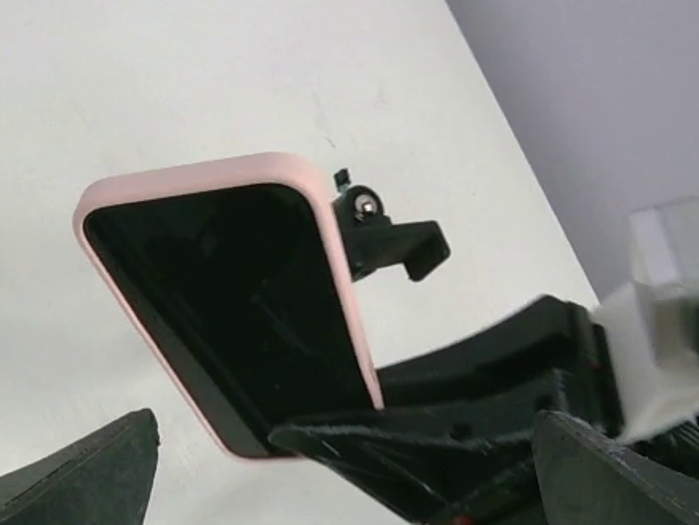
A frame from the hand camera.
From the tips of the fingers, how far forward along the approach axis is the phone located at (217, 254)?
6.1 centimetres

lateral offset of the phone located at (217, 254) from the gripper fingers?
left 3.9 centimetres

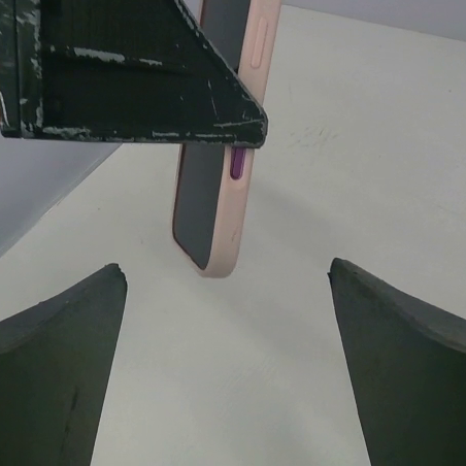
From the tips of the fingers, how far forward along the approach axis is the phone located at (240, 4)?
8.1 centimetres

lateral offset of the phone located at (240, 4) from the gripper fingers?
right 0.5 centimetres

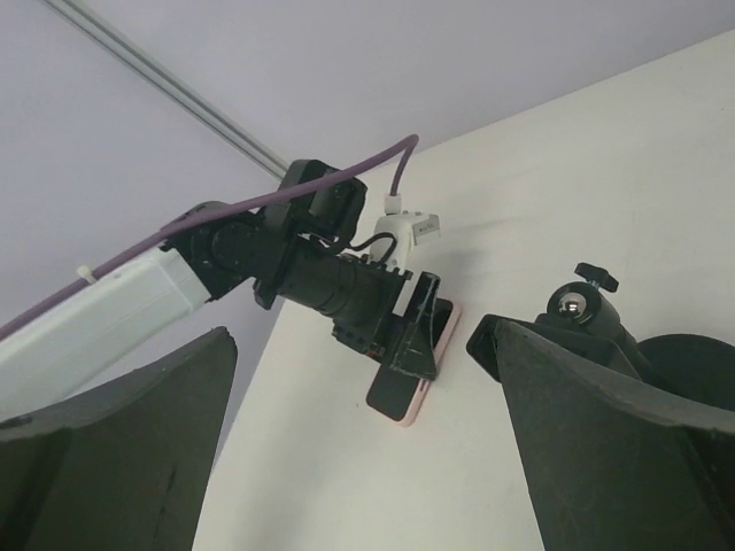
From the tips of the fingers, how far forward along the approach axis is the phone located at (396, 395)?
13.9 centimetres

lateral offset of the phone located at (396, 395) from the gripper fingers?
right 3.2 centimetres

